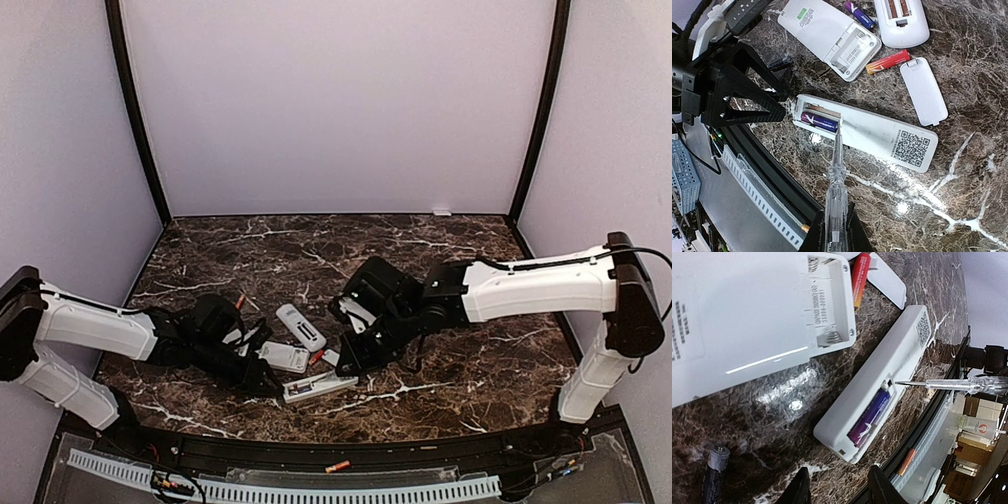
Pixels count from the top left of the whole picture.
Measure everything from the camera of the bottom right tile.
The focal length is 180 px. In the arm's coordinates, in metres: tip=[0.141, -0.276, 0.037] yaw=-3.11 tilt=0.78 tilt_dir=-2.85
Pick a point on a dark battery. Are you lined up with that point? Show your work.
Dark battery: at (714, 476)
Spot straight below the gripper: (812, 455)
Error right in the picture ≈ -0.061 m
Error up in the picture ≈ 0.019 m (measured in the arm's xy plane; from this camera angle, the point appears below the landing spot)
Picture right, in the arm's axes = (cos(yaw), sin(yaw)) = (cos(-3.11), sin(-3.11)) = (-1.000, -0.032)
Picture up, in the arm's axes = (-sin(yaw), cos(yaw)) = (0.032, -1.000)
Move = error right · picture right + error up · picture up = -0.061 · (-1.000, -0.032) + 0.019 · (0.032, -1.000) = (0.062, -0.017) m
Goal = tip + move = (0.141, -0.276) + (0.062, -0.017) = (0.203, -0.293) m
Length of the move = √(0.062² + (-0.017)²) = 0.064 m
Lined up (within 0.02 m)? 0.064 ≥ 0.02, so no
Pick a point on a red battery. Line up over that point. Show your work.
Red battery: at (859, 273)
Spot straight below the gripper: (812, 455)
Error right in the picture ≈ 0.035 m
Error up in the picture ≈ 0.115 m
Picture right, in the arm's axes = (cos(yaw), sin(yaw)) = (cos(-3.11), sin(-3.11)) = (-1.000, -0.032)
Picture up, in the arm's axes = (-sin(yaw), cos(yaw)) = (0.032, -1.000)
Move = error right · picture right + error up · picture up = 0.035 · (-1.000, -0.032) + 0.115 · (0.032, -1.000) = (-0.031, -0.116) m
Goal = tip + move = (0.141, -0.276) + (-0.031, -0.116) = (0.110, -0.392) m
Length of the move = √((-0.031)² + (-0.116)²) = 0.120 m
Lined up before the move (within 0.02 m)? 0.120 ≥ 0.02, so no
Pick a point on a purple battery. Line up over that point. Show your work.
Purple battery: at (868, 418)
Spot straight below the gripper: (812, 455)
Error right in the picture ≈ 0.032 m
Error up in the picture ≈ 0.023 m
Picture right, in the arm's axes = (cos(yaw), sin(yaw)) = (cos(-3.11), sin(-3.11)) = (-1.000, -0.032)
Picture up, in the arm's axes = (-sin(yaw), cos(yaw)) = (0.032, -1.000)
Move = error right · picture right + error up · picture up = 0.032 · (-1.000, -0.032) + 0.023 · (0.032, -1.000) = (-0.031, -0.024) m
Goal = tip + move = (0.141, -0.276) + (-0.031, -0.024) = (0.110, -0.300) m
Length of the move = √((-0.031)² + (-0.024)²) = 0.039 m
Lined up before the move (within 0.02 m)? 0.039 ≥ 0.02, so no
